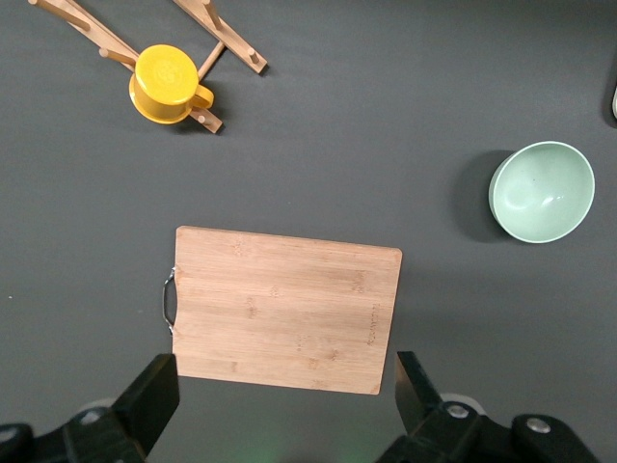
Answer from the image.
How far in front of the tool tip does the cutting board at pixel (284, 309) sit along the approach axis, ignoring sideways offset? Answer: 39.2cm.
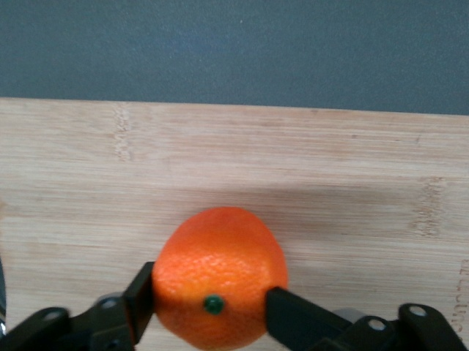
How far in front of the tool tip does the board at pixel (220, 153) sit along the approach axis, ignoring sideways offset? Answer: 0.8cm.
